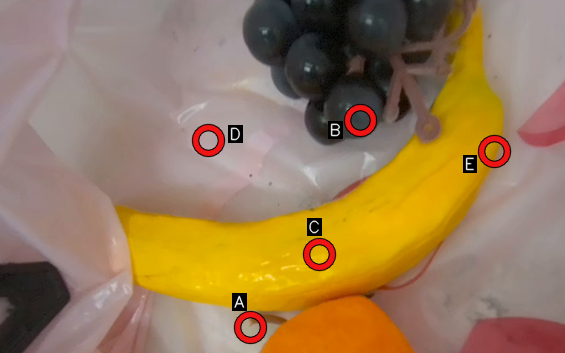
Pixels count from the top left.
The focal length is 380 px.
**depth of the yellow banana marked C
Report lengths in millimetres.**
around 110 millimetres

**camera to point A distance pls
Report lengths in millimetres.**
around 143 millimetres

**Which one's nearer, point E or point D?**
point E

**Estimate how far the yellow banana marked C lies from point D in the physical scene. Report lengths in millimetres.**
around 82 millimetres

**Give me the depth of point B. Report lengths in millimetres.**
around 121 millimetres

